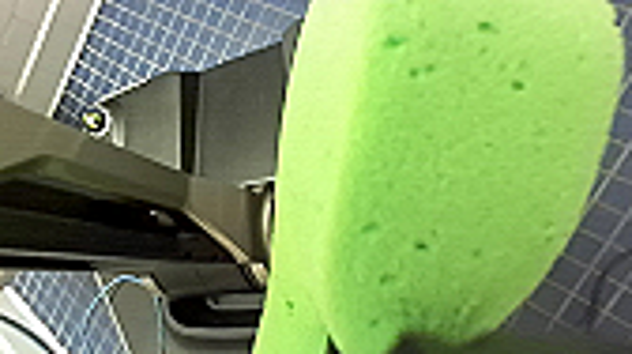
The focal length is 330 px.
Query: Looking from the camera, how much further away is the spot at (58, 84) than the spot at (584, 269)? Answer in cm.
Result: ~44.0 cm
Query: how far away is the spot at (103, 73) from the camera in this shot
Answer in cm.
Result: ~101.6 cm
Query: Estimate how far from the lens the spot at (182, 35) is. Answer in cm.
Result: ~92.0 cm
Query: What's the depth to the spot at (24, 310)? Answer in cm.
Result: ~103.3 cm
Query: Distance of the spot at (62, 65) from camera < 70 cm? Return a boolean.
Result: false
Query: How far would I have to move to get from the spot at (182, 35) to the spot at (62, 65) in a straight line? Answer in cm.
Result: ~43.6 cm
